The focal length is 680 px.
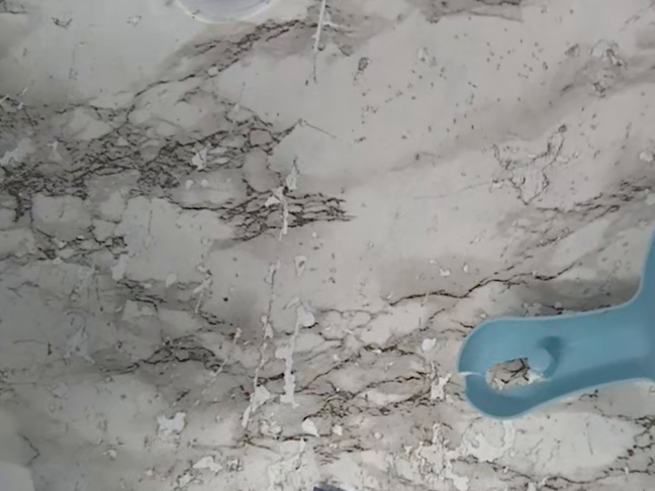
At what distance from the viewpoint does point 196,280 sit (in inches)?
14.49

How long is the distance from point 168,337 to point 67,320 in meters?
0.06

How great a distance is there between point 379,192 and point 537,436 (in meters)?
0.13

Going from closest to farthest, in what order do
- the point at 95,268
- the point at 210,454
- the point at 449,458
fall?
the point at 449,458
the point at 210,454
the point at 95,268

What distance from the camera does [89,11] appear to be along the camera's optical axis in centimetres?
45.2

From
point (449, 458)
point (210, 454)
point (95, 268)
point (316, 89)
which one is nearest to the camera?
point (449, 458)

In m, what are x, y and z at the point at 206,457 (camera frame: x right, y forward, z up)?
(-0.055, 0.337, -0.096)

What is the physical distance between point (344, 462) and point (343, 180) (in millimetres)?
128

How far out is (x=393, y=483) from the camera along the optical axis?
294 mm

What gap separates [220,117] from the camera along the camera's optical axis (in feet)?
1.28

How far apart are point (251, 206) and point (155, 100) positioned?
88 mm

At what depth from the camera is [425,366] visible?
304 millimetres

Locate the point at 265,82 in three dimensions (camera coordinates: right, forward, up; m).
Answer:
(-0.027, 0.385, 0.077)

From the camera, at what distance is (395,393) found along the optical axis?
12.04 inches

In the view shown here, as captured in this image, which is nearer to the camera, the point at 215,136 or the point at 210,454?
the point at 210,454

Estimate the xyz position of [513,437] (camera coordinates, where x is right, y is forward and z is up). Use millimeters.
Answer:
(80, 277, -77)

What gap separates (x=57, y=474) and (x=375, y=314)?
0.18 meters

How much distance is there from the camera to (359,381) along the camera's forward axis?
31.5 cm

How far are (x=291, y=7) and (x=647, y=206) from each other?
214 mm

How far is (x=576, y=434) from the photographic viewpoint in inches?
10.47

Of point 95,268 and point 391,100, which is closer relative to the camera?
point 391,100

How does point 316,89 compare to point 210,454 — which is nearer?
point 210,454

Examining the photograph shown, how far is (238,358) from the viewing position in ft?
1.13
